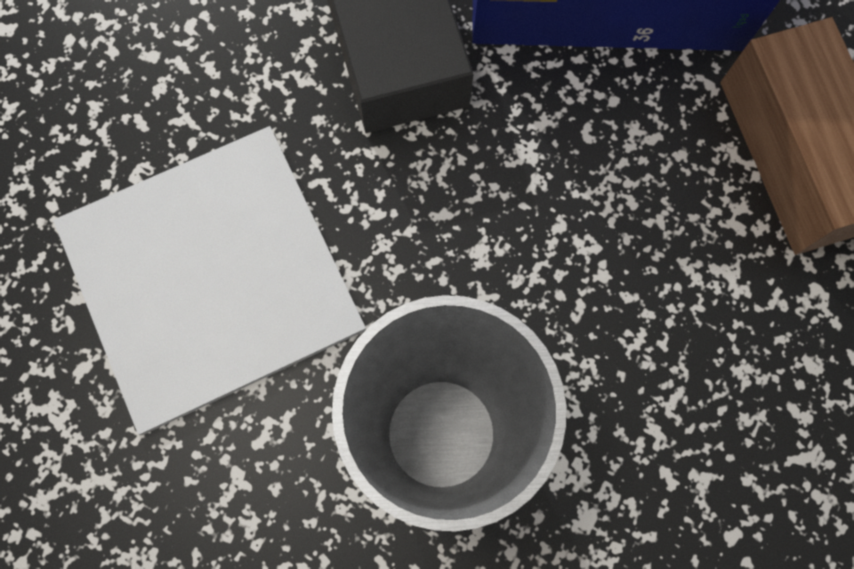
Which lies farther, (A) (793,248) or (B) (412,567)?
(A) (793,248)

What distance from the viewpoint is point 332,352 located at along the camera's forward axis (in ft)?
1.190

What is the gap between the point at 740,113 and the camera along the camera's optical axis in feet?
1.263

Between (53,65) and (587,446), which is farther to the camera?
(53,65)

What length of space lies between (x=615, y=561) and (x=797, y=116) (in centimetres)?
19.7

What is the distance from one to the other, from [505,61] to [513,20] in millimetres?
24

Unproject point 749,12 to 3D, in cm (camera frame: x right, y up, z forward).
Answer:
(13.9, 11.7, 36.7)

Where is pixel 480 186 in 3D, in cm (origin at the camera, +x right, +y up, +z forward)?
(2.4, 4.4, 38.2)

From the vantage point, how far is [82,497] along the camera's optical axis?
0.348m

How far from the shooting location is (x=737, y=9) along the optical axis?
0.365 metres

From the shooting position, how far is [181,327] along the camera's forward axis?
0.360 metres

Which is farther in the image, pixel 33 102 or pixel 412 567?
pixel 33 102

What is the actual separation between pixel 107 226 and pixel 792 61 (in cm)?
30.1

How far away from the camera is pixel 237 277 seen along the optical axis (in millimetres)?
365

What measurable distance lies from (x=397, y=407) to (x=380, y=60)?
5.76 inches

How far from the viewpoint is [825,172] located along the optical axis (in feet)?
1.129

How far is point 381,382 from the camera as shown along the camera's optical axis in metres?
0.303
